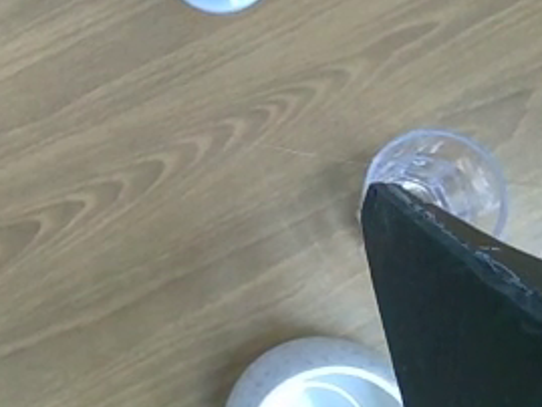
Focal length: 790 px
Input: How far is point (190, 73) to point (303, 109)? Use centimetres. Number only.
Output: 6.8
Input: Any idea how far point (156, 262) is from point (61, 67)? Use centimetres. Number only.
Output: 12.7
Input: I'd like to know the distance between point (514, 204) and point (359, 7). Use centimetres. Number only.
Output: 13.8
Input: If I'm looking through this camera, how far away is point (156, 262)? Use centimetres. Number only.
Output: 43.4
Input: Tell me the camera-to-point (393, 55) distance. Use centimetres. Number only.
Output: 45.6
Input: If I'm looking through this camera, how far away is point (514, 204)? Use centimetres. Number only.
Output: 44.7
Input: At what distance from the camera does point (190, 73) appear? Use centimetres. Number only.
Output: 44.8
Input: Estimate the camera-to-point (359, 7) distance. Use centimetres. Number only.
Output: 45.8
